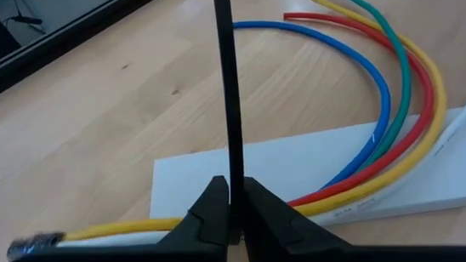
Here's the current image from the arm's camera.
Query: After going 8.6 centimetres forward, am I still short of the flat white plastic strip at pixel <280, 175>?
[A] No [B] Yes
Result: A
Query: The flat white plastic strip at pixel <280, 175>, left or right of the fingertips, and how much?
[A] left: 2.5 centimetres [B] right: 2.5 centimetres
Result: B
